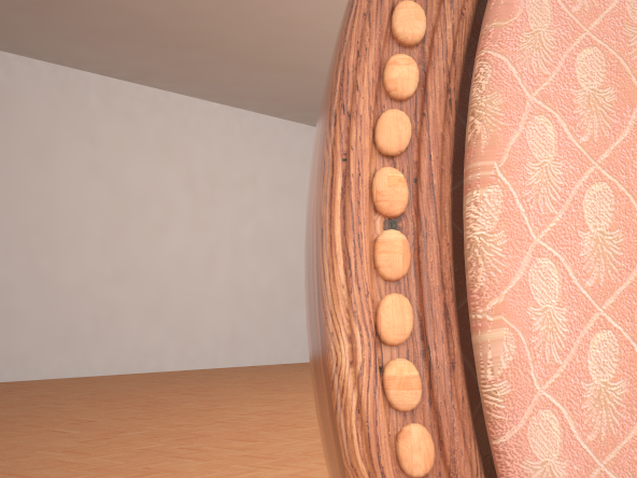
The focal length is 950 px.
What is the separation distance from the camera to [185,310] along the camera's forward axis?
13819mm

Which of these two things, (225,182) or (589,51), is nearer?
(589,51)

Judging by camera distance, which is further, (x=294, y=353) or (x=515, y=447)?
(x=294, y=353)

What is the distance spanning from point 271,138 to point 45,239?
4703 millimetres

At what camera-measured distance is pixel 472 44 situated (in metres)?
0.26

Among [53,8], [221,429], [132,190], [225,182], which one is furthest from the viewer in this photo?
[225,182]

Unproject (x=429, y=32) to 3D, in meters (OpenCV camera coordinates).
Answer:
(0.03, -0.05, 0.23)

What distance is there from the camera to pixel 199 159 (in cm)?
1424

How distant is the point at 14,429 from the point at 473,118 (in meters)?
6.65

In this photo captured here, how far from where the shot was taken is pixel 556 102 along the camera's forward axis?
215 mm

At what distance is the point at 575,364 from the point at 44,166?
12.4 m

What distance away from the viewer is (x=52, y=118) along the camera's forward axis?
1225 centimetres

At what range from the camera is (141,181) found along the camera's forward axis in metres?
13.3

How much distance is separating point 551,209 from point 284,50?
11836 millimetres

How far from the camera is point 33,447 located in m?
5.44

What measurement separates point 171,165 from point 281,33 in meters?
3.39

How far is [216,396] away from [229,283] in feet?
18.7

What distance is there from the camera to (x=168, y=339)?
44.4 feet

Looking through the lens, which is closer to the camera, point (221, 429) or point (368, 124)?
point (368, 124)

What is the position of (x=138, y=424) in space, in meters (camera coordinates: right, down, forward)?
(-1.26, 1.29, 6.58)

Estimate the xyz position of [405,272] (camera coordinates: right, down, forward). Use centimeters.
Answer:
(2, 1, 21)

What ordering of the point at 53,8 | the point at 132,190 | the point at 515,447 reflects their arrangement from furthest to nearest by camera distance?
the point at 132,190, the point at 53,8, the point at 515,447

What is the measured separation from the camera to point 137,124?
13348mm
